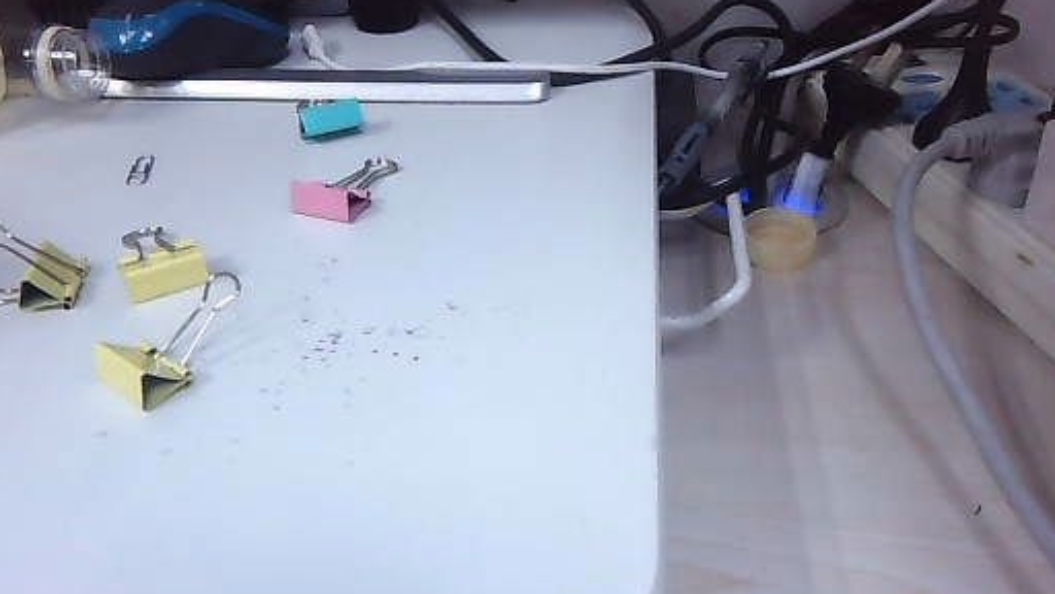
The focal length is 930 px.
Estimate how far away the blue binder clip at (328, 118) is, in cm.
39.0
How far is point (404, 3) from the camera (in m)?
0.52
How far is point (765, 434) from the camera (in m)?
0.33
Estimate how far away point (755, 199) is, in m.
0.44
